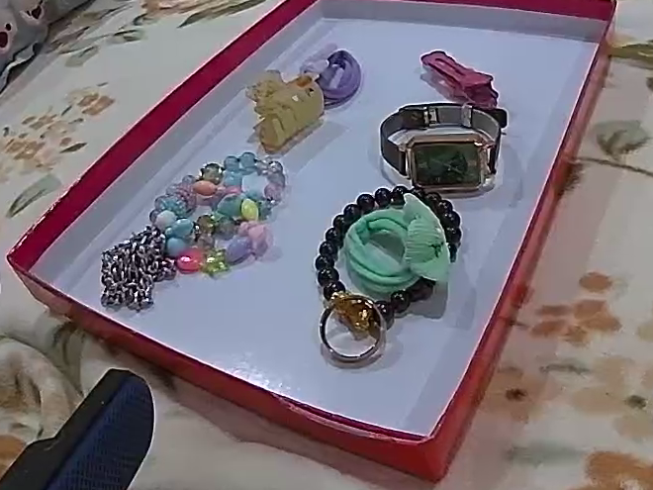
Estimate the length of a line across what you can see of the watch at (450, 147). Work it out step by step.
True size ≈ 5.5 cm
Opposite edges: (379, 144), (500, 150)
Size in pixels = √((500 − 379)² + (150 − 144)²) = 121 px
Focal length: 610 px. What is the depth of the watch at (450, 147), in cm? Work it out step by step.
Distance = focal length × true size ÷ size in pixels = 610 × 5.5 ÷ 121 = 27.7 cm
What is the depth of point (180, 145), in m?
0.33
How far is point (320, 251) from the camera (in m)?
0.25
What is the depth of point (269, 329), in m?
0.22
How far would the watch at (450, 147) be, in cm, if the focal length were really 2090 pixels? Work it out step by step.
Distance = focal length × true size ÷ size in pixels = 2090 × 5.5 ÷ 121 = 95.0 cm
